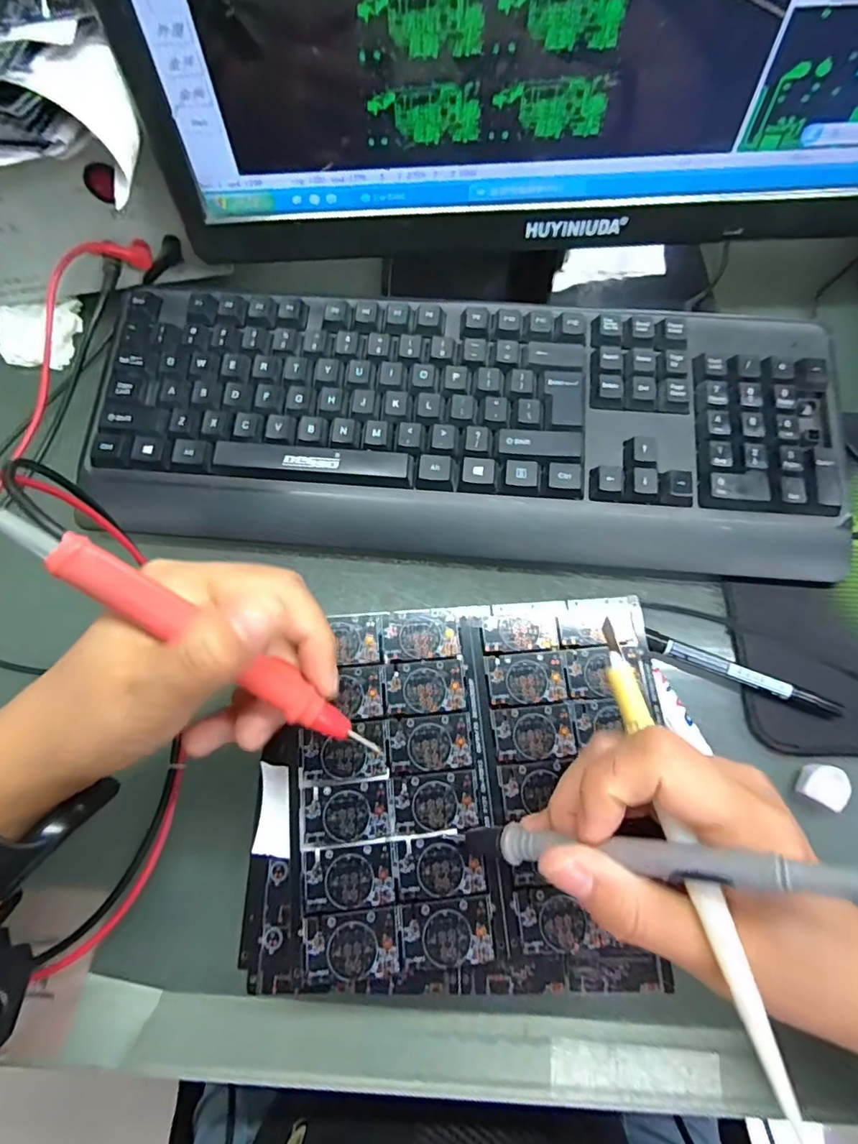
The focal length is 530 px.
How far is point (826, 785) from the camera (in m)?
0.26
